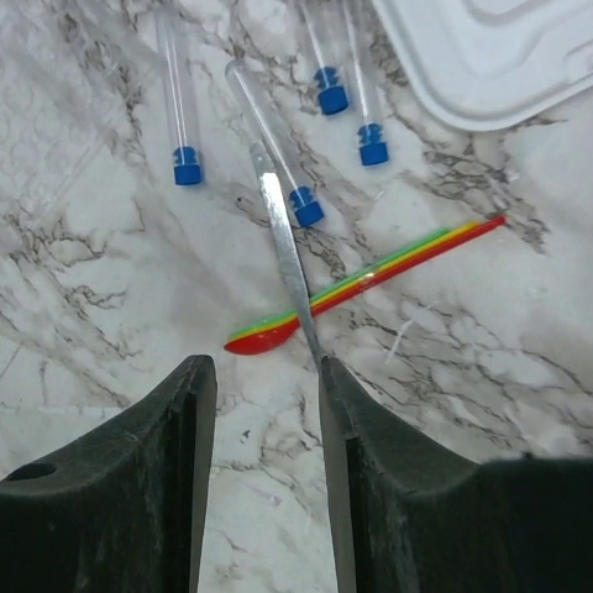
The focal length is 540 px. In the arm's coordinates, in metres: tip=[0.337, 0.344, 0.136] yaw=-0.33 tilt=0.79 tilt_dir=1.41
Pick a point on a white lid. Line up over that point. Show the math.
White lid: at (502, 56)
Spot straight below the gripper: (315, 317)
Gap right in the picture ≈ 0.080 m
Gap up in the picture ≈ 0.111 m
Picture right, in the arm's axes = (cos(yaw), sin(yaw)) = (cos(-0.33), sin(-0.33)) = (0.946, -0.324)
Picture up, in the arm's axes = (-sin(yaw), cos(yaw)) = (0.324, 0.946)
Move = gap right × picture right + gap up × picture up = 0.080 × (0.946, -0.324) + 0.111 × (0.324, 0.946) = (0.112, 0.079) m
Goal = tip + move = (0.337, 0.344) + (0.112, 0.079) = (0.449, 0.423) m
Length of the move = √(0.112² + 0.079²) = 0.137 m
Lined up before the move (within 0.02 m)? 0.137 ≥ 0.02, so no
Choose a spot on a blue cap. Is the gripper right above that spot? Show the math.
Blue cap: at (309, 213)
Spot straight below the gripper: (315, 317)
Gap right in the picture ≈ -0.002 m
Gap up in the picture ≈ 0.049 m
Picture right, in the arm's axes = (cos(yaw), sin(yaw)) = (cos(-0.33), sin(-0.33)) = (0.946, -0.324)
Picture up, in the arm's axes = (-sin(yaw), cos(yaw)) = (0.324, 0.946)
Move = gap right × picture right + gap up × picture up = -0.002 × (0.946, -0.324) + 0.049 × (0.324, 0.946) = (0.014, 0.047) m
Goal = tip + move = (0.337, 0.344) + (0.014, 0.047) = (0.351, 0.391) m
Length of the move = √(0.014² + 0.047²) = 0.049 m
Lined up (within 0.02 m)? 0.049 ≥ 0.02, so no
